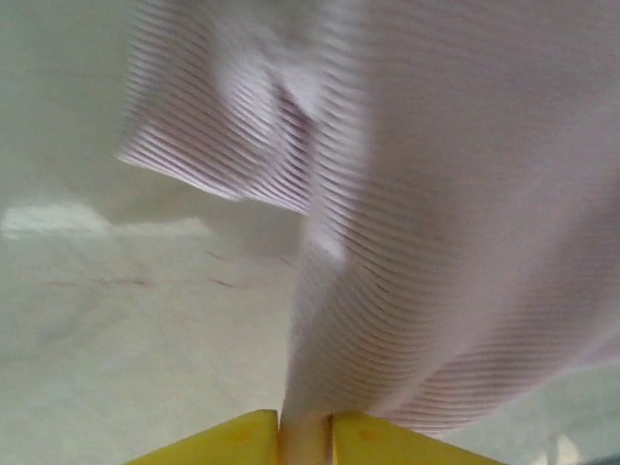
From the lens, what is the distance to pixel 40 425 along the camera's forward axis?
135 millimetres

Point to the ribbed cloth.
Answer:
(467, 204)

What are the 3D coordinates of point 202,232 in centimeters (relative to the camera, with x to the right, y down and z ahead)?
(-2.8, 0.0, 12.1)

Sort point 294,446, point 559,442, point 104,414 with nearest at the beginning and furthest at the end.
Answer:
1. point 294,446
2. point 104,414
3. point 559,442

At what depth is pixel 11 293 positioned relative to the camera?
0.11m

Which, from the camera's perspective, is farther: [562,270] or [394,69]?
[562,270]

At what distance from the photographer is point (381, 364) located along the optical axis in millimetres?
115

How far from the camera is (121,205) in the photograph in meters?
0.11

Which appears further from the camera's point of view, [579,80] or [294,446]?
[579,80]

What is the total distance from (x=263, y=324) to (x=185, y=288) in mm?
29

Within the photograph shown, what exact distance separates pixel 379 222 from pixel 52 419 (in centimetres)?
11.0

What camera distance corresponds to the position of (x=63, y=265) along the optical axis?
113mm

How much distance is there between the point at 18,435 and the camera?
134 mm

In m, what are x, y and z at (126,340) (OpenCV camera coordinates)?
(-0.051, 0.030, 0.130)

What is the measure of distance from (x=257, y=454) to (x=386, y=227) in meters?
0.06

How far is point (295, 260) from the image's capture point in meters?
0.14

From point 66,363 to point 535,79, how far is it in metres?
0.14

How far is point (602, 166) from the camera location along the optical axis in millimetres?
144
